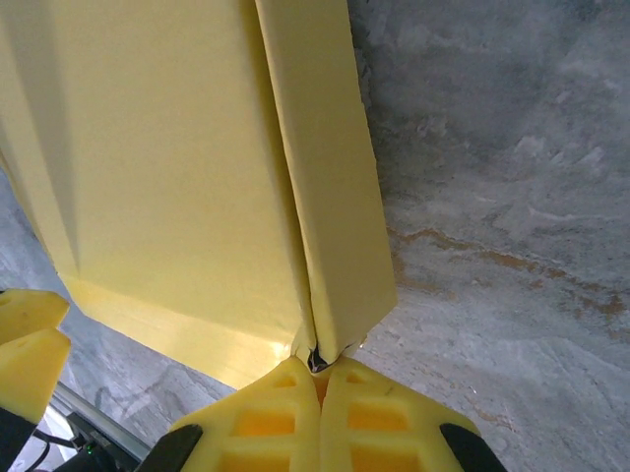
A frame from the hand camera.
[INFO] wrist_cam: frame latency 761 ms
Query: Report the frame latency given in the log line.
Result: 761 ms
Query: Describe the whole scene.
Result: A yellow cardboard box fills much of the upper left, lying on a grey, stone-patterned surface with rusty brown streaks. Two yellow gripper fingers with a grid of openings come in from the bottom and meet at the box's corner. Another yellow and black part shows at the left edge, with a metal bar and some dark cables in the lower left corner.
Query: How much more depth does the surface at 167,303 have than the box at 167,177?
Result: 3.0 cm
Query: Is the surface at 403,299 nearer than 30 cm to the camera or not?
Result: yes
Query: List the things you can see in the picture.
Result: A yellow box, yellow gripper fingers with black parts, a grey marbled surface with brownish streaks, and a metal bar and dark cables in the lower left.
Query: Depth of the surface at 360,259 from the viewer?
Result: 9.3 cm
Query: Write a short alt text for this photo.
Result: Yellow gripper fingers meet at the corner of a yellow cardboard box on a mottled grey surface.
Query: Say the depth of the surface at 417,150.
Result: 9.9 cm
